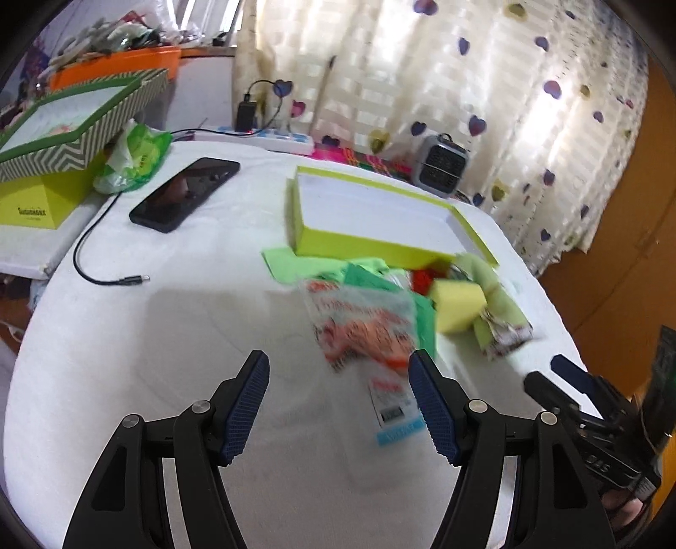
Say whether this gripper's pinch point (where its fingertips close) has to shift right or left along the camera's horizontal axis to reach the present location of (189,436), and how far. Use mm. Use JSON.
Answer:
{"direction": "left", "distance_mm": 43}

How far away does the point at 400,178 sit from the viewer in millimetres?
565

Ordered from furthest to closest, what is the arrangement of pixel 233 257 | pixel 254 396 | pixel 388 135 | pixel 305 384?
pixel 388 135
pixel 233 257
pixel 305 384
pixel 254 396

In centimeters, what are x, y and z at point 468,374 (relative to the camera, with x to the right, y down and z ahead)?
(12.6, 8.5, 21.8)

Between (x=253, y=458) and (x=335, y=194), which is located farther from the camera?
(x=335, y=194)

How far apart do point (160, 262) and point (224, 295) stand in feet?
0.250

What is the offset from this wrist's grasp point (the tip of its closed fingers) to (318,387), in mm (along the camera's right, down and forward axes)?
(-13, 36, 43)

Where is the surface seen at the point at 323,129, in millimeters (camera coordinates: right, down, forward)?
(-34, -377, 544)

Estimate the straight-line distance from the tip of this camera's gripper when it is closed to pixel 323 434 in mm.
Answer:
66

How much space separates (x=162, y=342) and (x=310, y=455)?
13.0 centimetres

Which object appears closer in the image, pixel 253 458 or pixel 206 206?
pixel 253 458

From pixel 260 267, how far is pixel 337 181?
7.44 inches

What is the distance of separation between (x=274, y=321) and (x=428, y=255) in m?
0.183

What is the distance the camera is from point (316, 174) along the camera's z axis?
1.098 ft

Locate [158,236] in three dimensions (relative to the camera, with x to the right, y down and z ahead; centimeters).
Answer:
(-18.4, -5.2, 21.9)

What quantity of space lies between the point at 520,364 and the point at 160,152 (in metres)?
0.577

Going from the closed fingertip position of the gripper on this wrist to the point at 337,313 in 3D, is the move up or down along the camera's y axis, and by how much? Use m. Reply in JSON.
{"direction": "up", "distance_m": 0.021}

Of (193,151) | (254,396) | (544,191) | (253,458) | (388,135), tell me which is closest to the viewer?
(254,396)

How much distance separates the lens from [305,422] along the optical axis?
0.503 feet

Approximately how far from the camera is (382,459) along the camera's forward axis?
0.472ft

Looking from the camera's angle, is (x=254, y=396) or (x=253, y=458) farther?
(x=253, y=458)

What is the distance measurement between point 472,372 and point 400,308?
0.129 m

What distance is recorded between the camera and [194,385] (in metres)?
0.146

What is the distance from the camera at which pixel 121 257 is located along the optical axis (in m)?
0.186

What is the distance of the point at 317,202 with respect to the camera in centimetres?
33.2

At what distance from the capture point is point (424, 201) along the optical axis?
396 mm

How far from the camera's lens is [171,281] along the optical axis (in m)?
0.192
